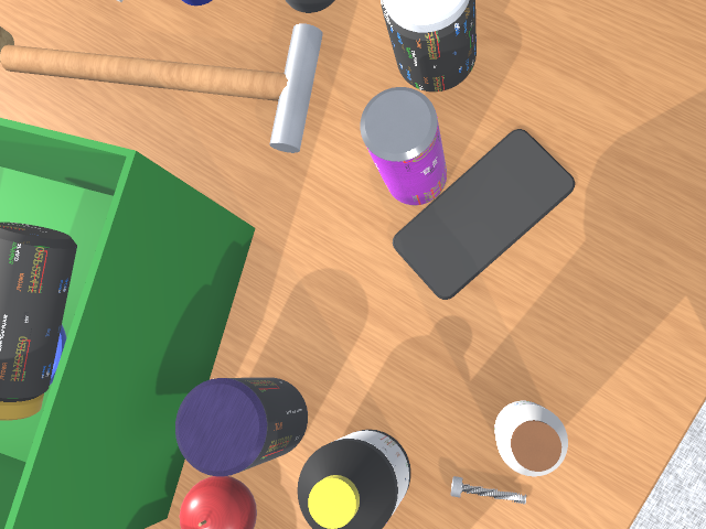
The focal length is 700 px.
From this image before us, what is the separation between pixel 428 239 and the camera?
0.584 metres

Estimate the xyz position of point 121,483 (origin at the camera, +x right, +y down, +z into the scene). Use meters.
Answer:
(-0.164, 0.156, 0.499)

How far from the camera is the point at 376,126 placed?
47.5 cm

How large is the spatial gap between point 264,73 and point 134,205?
244mm

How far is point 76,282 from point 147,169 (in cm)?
26.3

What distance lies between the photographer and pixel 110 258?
412 mm

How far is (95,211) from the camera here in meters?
0.651

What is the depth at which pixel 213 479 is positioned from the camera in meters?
0.555

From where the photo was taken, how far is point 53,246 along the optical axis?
0.535m

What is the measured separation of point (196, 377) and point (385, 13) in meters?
0.325

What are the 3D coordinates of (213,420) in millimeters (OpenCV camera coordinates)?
(-95, 106, 476)

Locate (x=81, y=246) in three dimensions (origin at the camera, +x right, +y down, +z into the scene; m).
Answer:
(-0.251, -0.017, 0.648)

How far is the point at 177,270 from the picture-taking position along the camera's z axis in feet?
1.633

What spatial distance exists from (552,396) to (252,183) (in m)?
0.315

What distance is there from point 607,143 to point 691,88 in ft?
0.264

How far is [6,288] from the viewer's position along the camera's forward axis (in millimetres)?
525

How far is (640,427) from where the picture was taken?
540 millimetres
